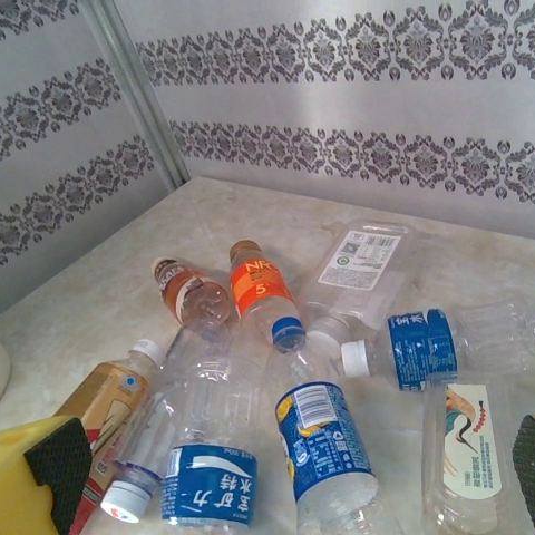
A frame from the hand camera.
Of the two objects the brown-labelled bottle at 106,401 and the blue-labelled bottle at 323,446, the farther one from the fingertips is the brown-labelled bottle.
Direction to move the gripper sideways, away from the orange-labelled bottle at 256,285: right.
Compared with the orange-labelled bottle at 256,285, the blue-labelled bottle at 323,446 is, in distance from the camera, closer.
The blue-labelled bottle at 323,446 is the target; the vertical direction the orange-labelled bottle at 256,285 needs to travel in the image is down.
